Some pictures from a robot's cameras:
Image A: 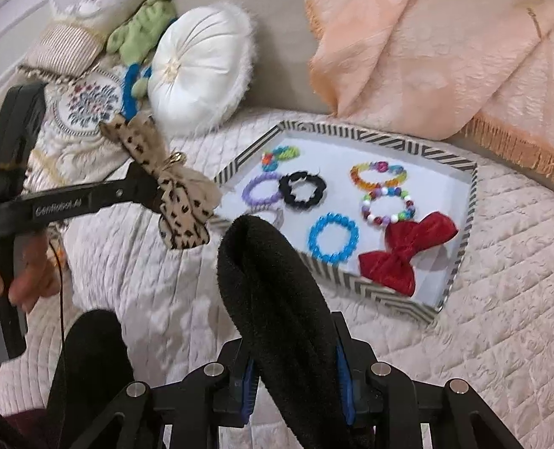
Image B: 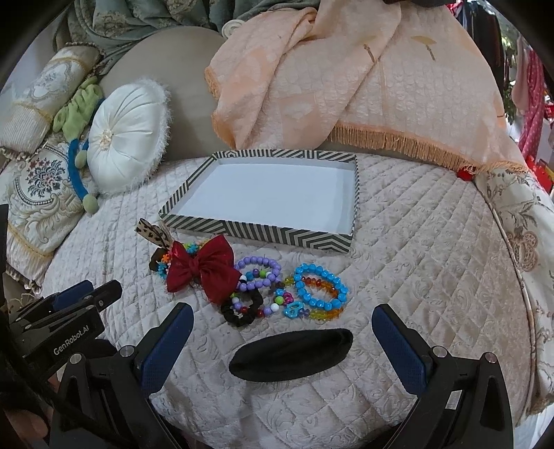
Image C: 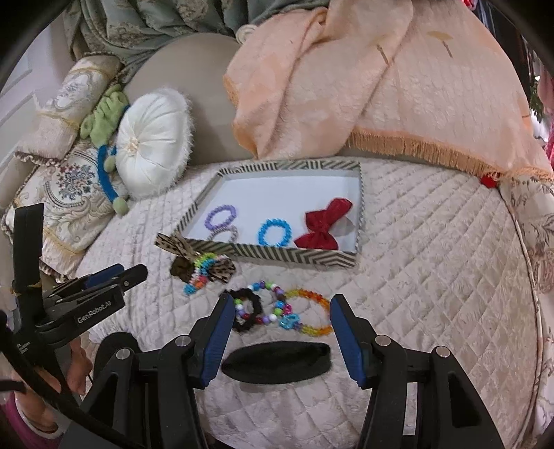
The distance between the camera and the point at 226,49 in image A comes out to 18.5 inches.
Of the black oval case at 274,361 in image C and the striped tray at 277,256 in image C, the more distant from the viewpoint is the striped tray.
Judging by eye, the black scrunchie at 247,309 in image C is 10.8 inches from the camera.
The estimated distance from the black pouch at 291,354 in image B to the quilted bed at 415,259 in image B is 8.4 inches.
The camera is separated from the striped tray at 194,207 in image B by 15.3 inches.
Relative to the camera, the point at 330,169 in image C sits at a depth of 16.1 inches.
